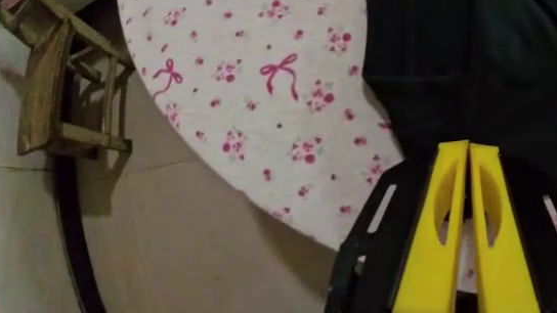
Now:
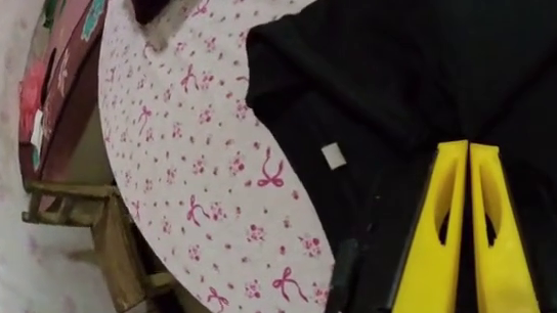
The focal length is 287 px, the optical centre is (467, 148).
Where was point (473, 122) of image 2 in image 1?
[541, 5]
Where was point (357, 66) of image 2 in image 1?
out of view
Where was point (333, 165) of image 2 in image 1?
out of view
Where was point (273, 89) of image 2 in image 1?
out of view
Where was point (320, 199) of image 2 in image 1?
out of view
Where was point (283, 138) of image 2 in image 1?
out of view
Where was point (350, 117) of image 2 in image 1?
out of view
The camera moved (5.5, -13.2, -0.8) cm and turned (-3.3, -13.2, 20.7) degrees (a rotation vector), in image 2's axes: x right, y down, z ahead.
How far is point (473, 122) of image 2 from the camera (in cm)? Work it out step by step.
In image 1: (541, 5)
Lens distortion: too large to triangulate
Depth ≈ 20.1 cm
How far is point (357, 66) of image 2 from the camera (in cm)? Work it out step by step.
In image 1: out of view, so can't triangulate
Depth ≈ 20.5 cm
